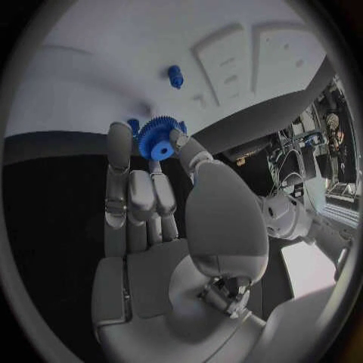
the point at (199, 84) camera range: 108 mm.
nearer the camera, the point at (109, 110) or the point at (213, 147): The point at (109, 110).
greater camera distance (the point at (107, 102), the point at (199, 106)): The point at (199, 106).
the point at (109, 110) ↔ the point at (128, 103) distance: 26 mm.
